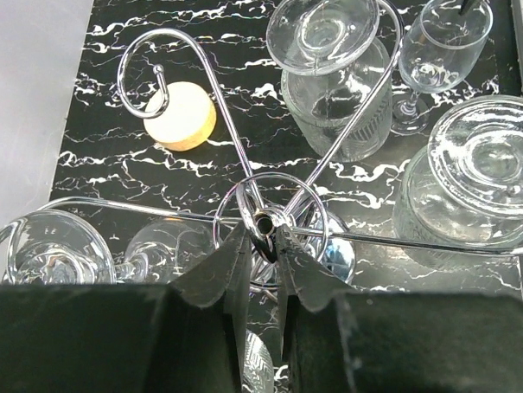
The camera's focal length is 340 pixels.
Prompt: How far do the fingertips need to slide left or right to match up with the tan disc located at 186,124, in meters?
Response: 0.123 m to the left.

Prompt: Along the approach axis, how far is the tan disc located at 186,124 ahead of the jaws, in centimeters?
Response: ~32.2 cm.

